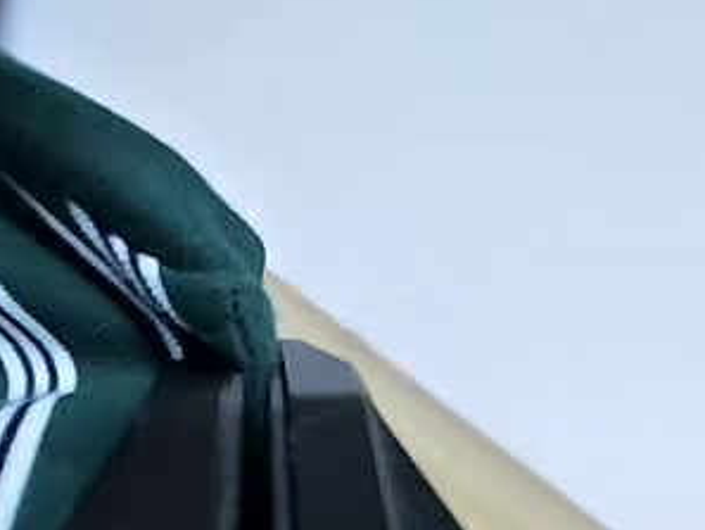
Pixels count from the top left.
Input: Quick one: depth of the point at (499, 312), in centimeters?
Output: 65.7
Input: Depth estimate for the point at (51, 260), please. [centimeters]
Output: 10.2
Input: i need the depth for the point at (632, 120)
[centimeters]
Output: 60.4
